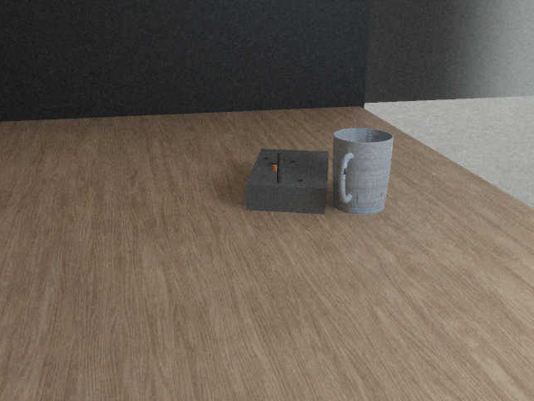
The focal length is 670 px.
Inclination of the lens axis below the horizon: 20°
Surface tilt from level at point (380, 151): 89°
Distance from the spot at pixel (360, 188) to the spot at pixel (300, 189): 9.0 cm
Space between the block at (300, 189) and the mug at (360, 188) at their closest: 0.9 cm
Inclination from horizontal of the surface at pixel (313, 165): 0°
